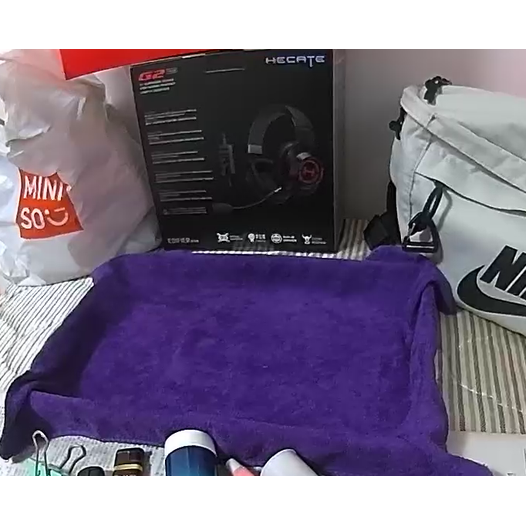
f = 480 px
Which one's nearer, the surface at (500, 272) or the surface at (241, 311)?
The surface at (500, 272).
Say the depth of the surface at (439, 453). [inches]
9.8 inches.
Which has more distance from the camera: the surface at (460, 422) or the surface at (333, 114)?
The surface at (333, 114).
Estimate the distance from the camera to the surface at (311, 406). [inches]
13.3 inches.
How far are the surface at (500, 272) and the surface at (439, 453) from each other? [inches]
7.1 inches.
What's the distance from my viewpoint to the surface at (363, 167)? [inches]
22.3 inches.
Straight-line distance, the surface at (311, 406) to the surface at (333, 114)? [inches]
11.1 inches.
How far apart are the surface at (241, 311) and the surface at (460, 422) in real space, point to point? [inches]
8.9 inches.
